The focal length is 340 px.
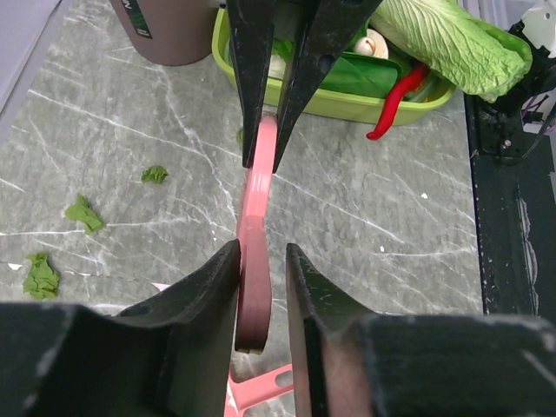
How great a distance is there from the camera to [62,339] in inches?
1.30

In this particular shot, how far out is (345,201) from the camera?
48.6 centimetres

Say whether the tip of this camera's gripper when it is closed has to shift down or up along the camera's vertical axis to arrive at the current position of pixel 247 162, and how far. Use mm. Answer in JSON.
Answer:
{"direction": "up", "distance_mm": 46}

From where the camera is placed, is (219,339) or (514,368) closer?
(514,368)

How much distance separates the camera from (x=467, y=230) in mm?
476

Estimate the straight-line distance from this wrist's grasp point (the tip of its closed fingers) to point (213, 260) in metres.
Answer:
0.039

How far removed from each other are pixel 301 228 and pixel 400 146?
8.11 inches

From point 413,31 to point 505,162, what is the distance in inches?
9.62

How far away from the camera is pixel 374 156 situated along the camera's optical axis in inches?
20.21

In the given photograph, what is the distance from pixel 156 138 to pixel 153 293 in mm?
230

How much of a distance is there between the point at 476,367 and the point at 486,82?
47.7 cm

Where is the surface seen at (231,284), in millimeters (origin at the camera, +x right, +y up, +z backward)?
(-16, -26, -120)

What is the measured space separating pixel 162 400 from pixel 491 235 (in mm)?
521

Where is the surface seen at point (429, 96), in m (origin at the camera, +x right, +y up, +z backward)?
(0.230, 0.171, -0.508)

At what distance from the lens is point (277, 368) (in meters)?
0.406

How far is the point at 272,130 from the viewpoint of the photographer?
0.582 ft

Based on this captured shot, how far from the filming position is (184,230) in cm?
46.4

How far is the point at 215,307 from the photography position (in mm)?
90

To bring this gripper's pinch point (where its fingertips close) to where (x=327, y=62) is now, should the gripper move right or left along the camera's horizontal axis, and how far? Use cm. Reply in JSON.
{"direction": "right", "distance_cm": 2.9}

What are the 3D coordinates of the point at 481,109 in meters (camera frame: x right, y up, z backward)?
(0.328, 0.161, -0.539)

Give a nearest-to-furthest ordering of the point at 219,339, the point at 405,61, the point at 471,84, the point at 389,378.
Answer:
the point at 389,378
the point at 219,339
the point at 471,84
the point at 405,61

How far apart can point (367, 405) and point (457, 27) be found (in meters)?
0.502

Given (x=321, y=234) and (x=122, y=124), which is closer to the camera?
(x=321, y=234)

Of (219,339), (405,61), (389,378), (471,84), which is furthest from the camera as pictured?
(405,61)

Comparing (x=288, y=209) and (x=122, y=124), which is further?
(x=122, y=124)

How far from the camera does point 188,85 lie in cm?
55.0

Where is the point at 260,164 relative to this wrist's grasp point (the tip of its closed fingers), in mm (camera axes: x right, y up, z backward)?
(-3, 41, -26)
